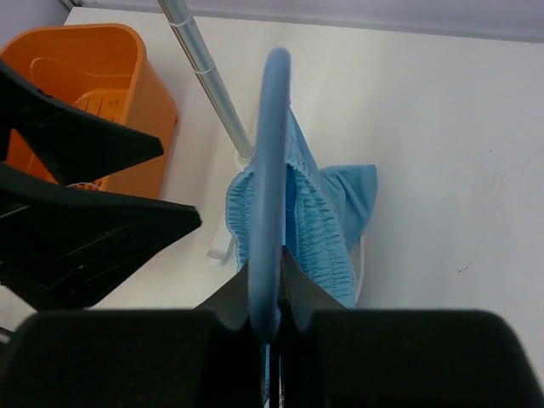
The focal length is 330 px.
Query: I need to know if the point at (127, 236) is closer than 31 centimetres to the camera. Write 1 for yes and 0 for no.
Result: 1
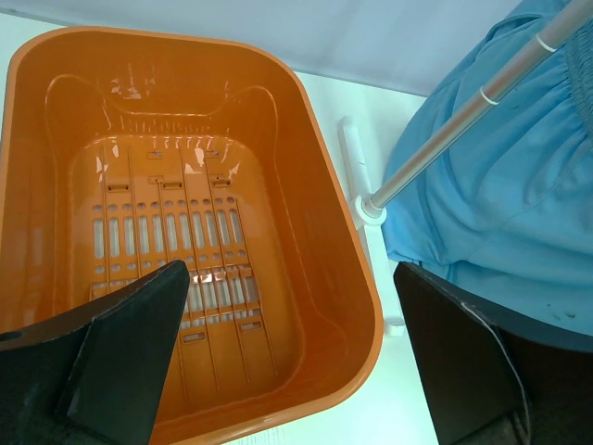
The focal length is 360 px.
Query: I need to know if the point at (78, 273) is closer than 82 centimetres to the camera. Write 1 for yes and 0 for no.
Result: 1
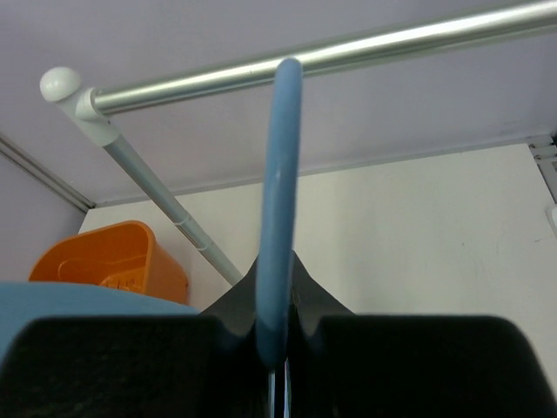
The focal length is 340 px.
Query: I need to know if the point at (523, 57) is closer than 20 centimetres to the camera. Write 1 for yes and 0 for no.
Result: 0
